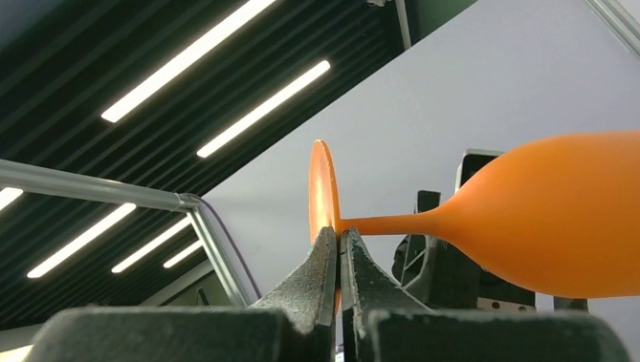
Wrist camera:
Estimate the real-world distance between pixel (x=611, y=85) and the bowl at (x=601, y=213).
Answer:
Approx. 0.87 metres
I need the actual distance from pixel (x=63, y=227) to pixel (x=209, y=33), not the on-screen one.
Answer:
Approx. 1.87 metres
Give me the depth of the bowl at (x=601, y=213).
Answer:
Approx. 0.13 metres
Does the gap between the lens and pixel (x=63, y=227) exceed 1 metre?
Answer:
Yes
